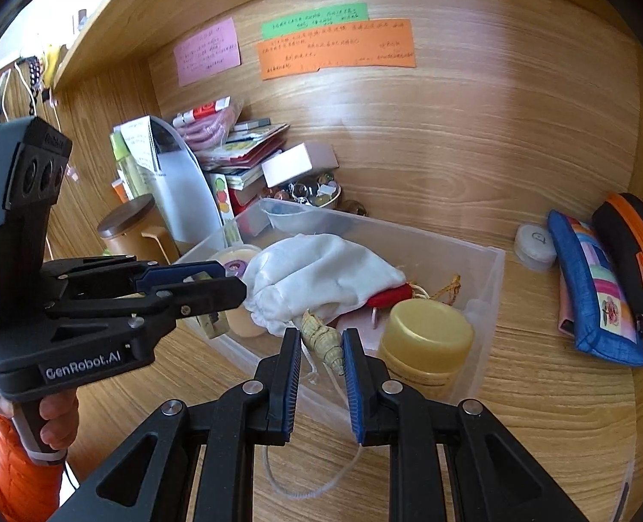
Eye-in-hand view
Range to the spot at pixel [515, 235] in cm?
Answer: 29.1 cm
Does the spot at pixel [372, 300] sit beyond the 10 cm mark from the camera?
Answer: yes
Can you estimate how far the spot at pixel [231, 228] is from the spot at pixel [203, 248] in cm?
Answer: 3.9 cm
